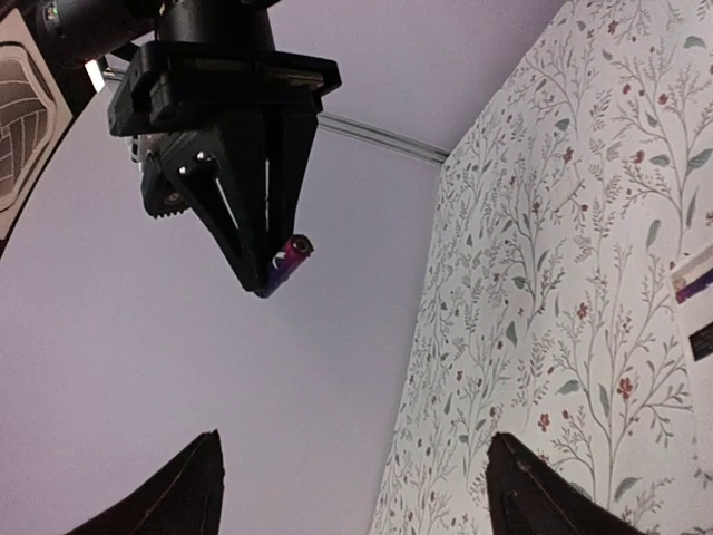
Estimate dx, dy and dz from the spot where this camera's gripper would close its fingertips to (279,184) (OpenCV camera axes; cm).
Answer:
(-3.2, -8.5, 6.6)

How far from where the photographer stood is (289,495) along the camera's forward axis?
61.6 centimetres

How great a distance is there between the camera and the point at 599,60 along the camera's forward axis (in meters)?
0.318

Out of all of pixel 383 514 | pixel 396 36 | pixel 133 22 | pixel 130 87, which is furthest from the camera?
pixel 396 36

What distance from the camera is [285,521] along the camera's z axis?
598mm

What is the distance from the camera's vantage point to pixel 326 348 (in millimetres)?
721

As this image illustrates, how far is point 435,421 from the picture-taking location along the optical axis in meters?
0.515

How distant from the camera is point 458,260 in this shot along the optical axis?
0.618 meters

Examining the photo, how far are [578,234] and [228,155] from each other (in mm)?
322

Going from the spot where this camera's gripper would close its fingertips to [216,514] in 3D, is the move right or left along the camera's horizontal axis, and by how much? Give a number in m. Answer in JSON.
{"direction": "left", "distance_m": 0.038}

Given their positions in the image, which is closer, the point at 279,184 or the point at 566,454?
the point at 279,184

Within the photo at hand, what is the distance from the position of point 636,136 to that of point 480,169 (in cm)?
36.4

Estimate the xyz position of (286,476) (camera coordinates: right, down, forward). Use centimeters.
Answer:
(-12.5, 40.0, 62.8)

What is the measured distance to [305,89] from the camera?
0.156 meters

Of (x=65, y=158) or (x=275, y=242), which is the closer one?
(x=275, y=242)

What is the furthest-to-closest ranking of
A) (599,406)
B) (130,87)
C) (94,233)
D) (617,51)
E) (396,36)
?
(94,233) → (396,36) → (617,51) → (599,406) → (130,87)

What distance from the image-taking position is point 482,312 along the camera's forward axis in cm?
48.1

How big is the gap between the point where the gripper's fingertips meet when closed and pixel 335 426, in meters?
0.637

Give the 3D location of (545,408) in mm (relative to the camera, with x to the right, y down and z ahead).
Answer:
(174, 132, 298)

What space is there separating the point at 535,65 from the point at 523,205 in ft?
0.769

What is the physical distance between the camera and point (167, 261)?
0.715 metres

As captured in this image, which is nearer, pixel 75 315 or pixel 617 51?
pixel 617 51

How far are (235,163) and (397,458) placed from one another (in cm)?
62.2

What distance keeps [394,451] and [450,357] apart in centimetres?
23.5

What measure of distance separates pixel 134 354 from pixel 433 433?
1.858ft

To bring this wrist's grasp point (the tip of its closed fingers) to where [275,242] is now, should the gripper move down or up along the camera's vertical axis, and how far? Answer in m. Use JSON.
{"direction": "up", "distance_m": 0.061}

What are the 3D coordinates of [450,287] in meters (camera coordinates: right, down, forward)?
(0.161, 0.041, 0.619)
